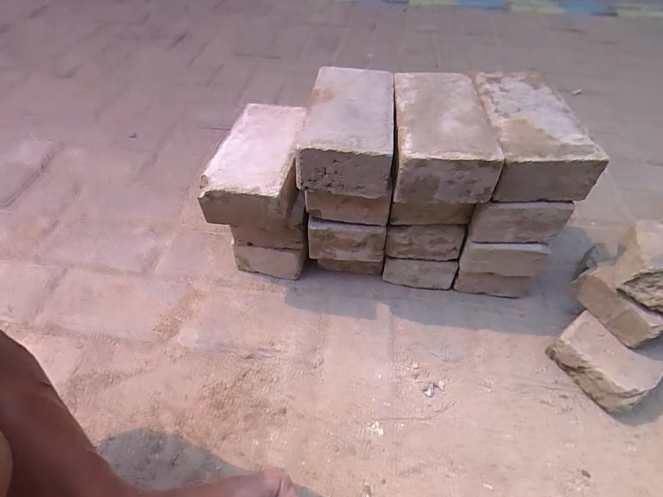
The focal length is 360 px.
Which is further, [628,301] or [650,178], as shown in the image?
[650,178]

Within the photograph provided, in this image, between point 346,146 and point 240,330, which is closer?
point 346,146

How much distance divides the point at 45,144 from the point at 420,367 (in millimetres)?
878

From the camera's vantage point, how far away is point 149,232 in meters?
0.623

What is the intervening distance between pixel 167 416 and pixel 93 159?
0.575m

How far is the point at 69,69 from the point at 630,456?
1.568 metres

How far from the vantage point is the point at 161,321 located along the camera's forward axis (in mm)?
527

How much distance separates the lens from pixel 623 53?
3.907ft

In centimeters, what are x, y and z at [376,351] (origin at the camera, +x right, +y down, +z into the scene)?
(6.2, 14.2, 50.0)

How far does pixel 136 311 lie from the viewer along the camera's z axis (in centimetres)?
53.5

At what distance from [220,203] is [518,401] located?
1.478 ft

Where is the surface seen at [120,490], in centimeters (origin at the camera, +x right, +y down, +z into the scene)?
(-14.0, 16.2, 24.1)

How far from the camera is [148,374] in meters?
0.493

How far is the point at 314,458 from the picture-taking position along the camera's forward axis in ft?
1.388

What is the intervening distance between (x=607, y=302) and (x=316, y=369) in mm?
375

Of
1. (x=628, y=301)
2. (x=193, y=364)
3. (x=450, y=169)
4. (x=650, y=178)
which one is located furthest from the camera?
(x=650, y=178)

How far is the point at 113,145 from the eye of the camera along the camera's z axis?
794 mm

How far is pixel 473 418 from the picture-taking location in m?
0.453

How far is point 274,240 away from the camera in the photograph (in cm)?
51.0

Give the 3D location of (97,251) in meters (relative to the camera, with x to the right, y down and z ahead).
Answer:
(-0.391, 0.004, 0.605)

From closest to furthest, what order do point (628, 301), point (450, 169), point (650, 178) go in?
point (450, 169), point (628, 301), point (650, 178)

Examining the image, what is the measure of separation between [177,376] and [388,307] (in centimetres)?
31.1

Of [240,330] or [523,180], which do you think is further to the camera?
[240,330]
